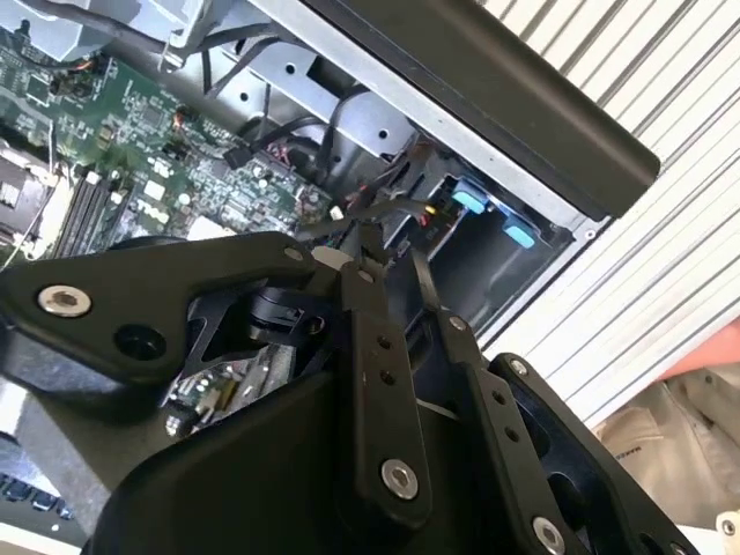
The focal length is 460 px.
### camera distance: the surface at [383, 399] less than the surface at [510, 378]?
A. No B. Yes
B

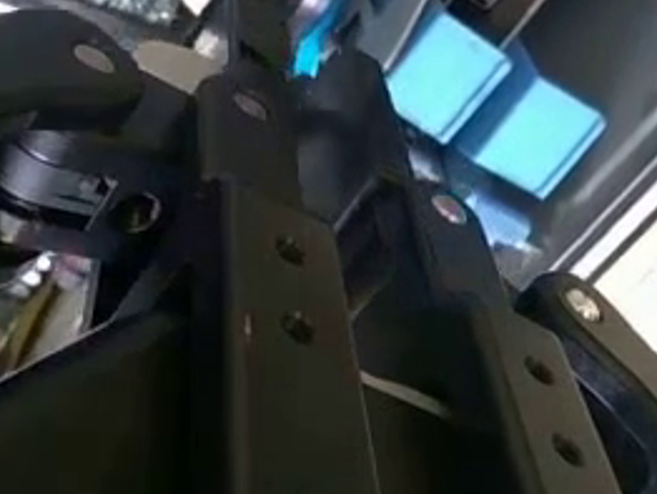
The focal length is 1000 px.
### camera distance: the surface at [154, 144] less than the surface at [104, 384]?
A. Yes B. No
B

